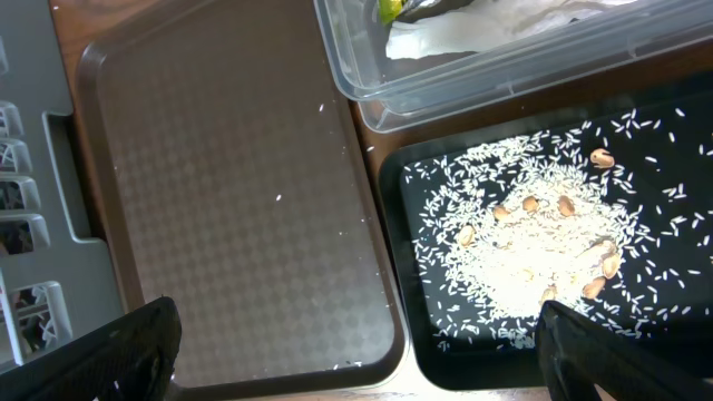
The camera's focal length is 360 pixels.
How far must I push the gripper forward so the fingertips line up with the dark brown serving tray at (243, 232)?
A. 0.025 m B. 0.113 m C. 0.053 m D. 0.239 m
D. 0.239 m

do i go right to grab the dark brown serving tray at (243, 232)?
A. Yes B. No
B. No

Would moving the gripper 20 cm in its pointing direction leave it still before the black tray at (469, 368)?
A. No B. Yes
A. No

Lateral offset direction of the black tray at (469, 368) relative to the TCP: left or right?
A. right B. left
A. right

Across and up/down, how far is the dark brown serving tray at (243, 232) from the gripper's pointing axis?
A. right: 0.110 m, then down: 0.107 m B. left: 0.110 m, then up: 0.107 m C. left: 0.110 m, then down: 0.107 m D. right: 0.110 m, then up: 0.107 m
C. left: 0.110 m, then down: 0.107 m

